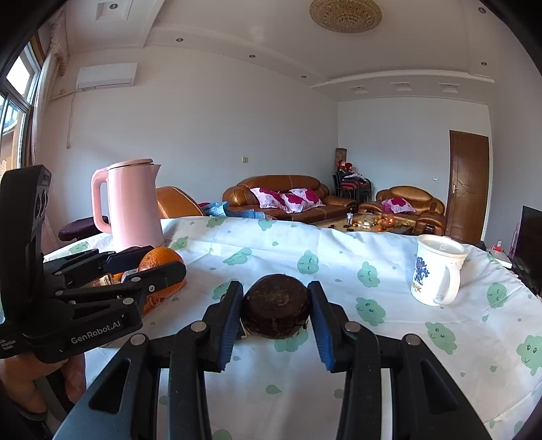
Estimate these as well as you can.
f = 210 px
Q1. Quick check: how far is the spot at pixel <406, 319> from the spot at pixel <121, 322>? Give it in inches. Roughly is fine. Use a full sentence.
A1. The estimated distance from the spot at pixel <121, 322> to the spot at pixel <406, 319> is 12 inches.

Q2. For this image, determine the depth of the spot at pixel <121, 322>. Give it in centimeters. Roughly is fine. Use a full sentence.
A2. Along the camera's viewing axis, the spot at pixel <121, 322> is 8 centimeters out.

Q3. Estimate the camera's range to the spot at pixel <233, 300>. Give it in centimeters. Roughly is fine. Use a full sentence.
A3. The estimated depth of the spot at pixel <233, 300> from the camera is 9 centimeters.

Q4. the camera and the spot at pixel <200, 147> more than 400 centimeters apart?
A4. no

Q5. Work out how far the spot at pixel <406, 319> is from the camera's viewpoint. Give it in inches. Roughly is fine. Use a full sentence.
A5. Along the camera's viewing axis, the spot at pixel <406, 319> is 9 inches out.

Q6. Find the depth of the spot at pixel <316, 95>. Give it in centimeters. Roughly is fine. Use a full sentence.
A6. Along the camera's viewing axis, the spot at pixel <316, 95> is 364 centimeters out.

